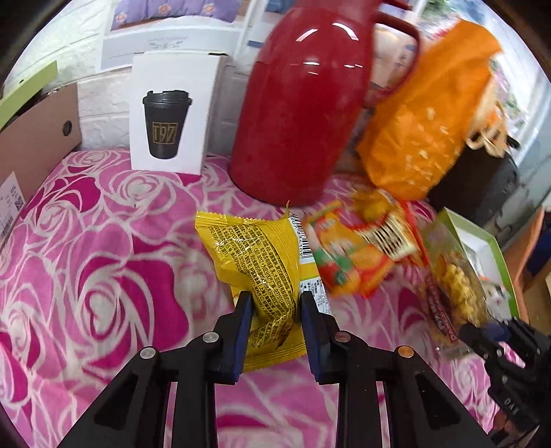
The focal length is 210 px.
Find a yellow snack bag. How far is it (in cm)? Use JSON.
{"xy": [257, 262], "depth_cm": 11.1}
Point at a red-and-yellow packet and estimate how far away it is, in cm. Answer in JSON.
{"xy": [389, 227], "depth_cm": 19.6}
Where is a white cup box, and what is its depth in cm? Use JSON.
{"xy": [169, 114], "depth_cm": 17.1}
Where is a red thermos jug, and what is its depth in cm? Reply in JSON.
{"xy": [296, 117], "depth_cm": 18.1}
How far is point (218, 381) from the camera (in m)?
0.063
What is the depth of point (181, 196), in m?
0.198
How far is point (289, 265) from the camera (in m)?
0.114
